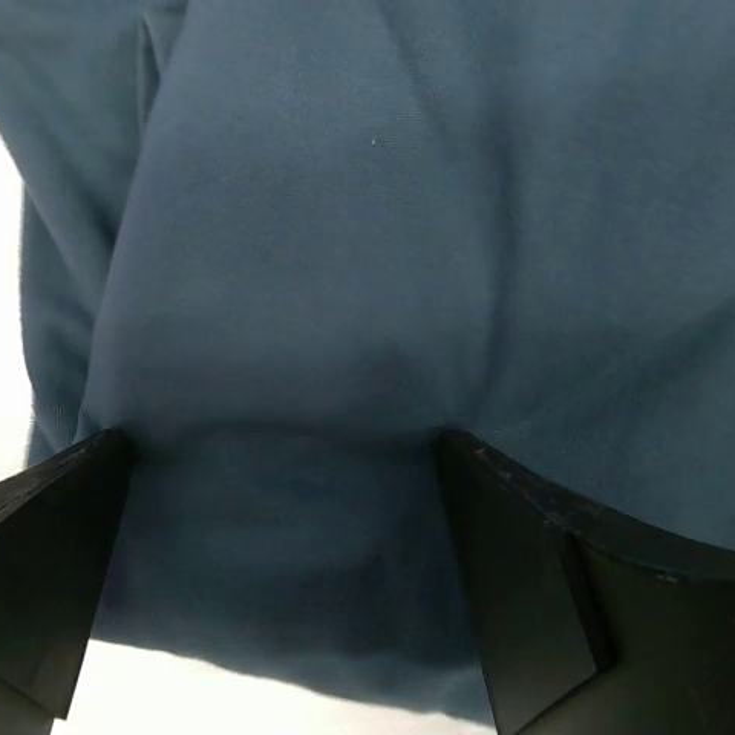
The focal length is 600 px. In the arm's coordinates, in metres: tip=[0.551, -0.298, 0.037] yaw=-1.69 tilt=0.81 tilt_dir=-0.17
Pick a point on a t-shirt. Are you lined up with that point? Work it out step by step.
T-shirt: at (331, 233)
Where the gripper would land if lowered straight down: (279, 441)
Gap right in the picture ≈ 0.012 m
Gap up in the picture ≈ 0.047 m
Picture right, in the arm's axes = (cos(yaw), sin(yaw)) = (cos(-1.69), sin(-1.69)) = (-0.119, -0.993)
Picture up, in the arm's axes = (-sin(yaw), cos(yaw)) = (0.993, -0.119)
Move = gap right × picture right + gap up × picture up = 0.012 × (-0.119, -0.993) + 0.047 × (0.993, -0.119) = (0.045, -0.018) m
New position = tip + move = (0.551, -0.298) + (0.045, -0.018) = (0.596, -0.316) m
Length of the move = √(0.045² + (-0.018)²) = 0.048 m
Lined up (within 0.02 m)? 0.048 ≥ 0.02, so no
